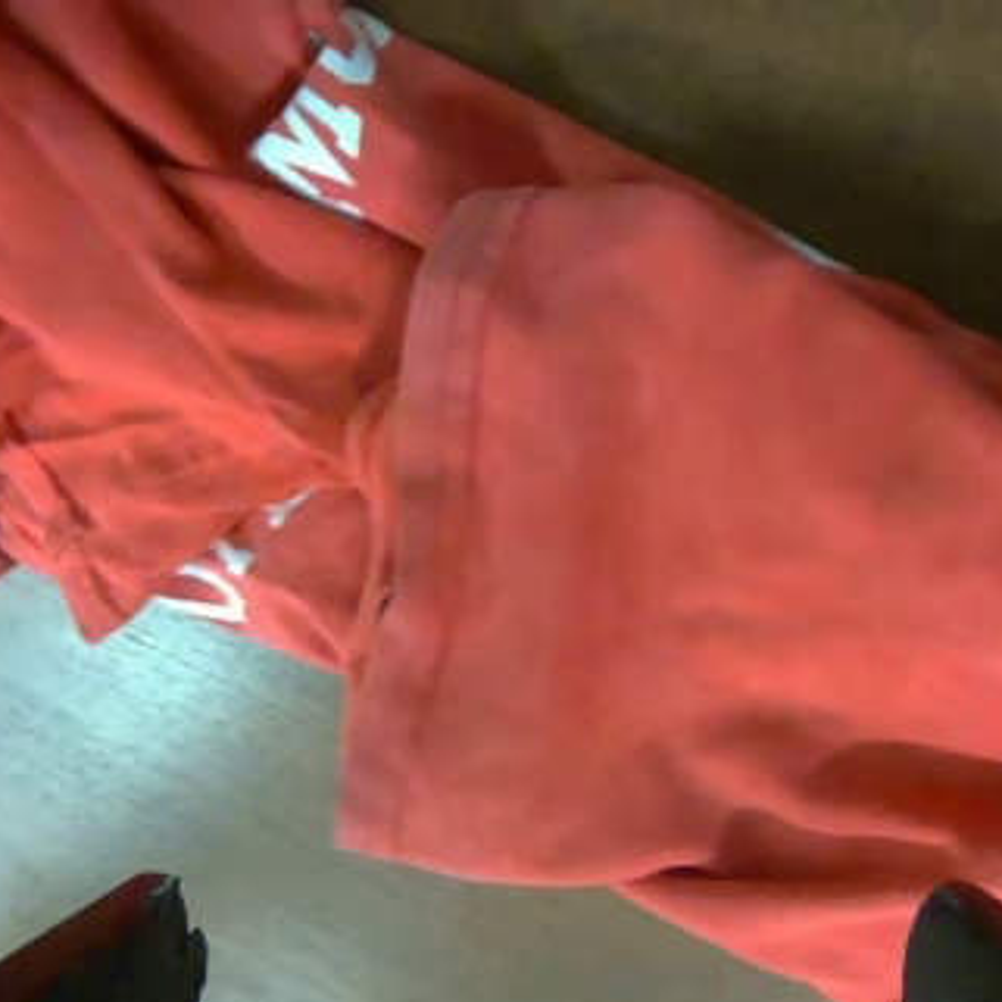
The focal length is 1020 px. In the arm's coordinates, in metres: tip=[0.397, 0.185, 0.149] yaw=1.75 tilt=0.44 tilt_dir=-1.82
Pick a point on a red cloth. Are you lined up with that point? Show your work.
Red cloth: pixel (819, 613)
Spot straight below the gripper: (777, 612)
Offset right in the picture: about 0.007 m
Offset up in the picture: about 0.001 m
Picture right, in the arm's axes = (cos(yaw), sin(yaw)) = (cos(1.75), sin(1.75)) = (-0.178, 0.984)
Picture up, in the arm's axes = (-sin(yaw), cos(yaw)) = (-0.984, -0.178)
Move = offset right * picture right + offset up * picture up = 0.007 * (-0.178, 0.984) + 0.001 * (-0.984, -0.178) = (-0.002, 0.007) m
New position = tip + move = (0.397, 0.185) + (-0.002, 0.007) = (0.395, 0.192) m
Length of the move = sqrt((-0.002)^2 + 0.007^2) = 0.007 m
Lined up (within 0.02 m)? 0.007 < 0.02, so yes
